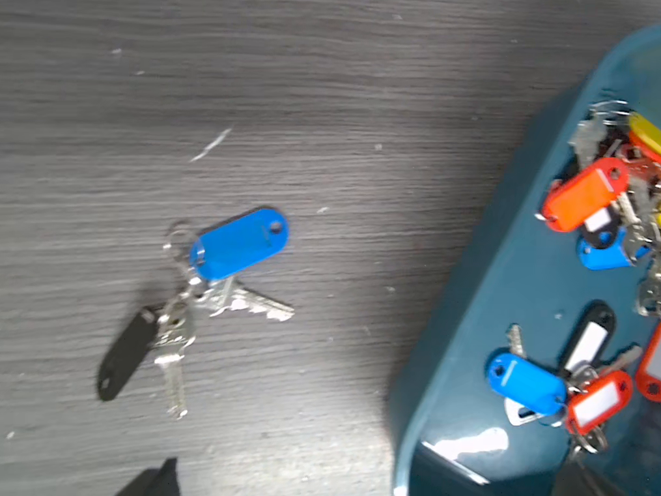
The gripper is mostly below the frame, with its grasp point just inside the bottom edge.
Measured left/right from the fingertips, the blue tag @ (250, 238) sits 53 millimetres left.
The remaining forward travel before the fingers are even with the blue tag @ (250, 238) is 133 millimetres.
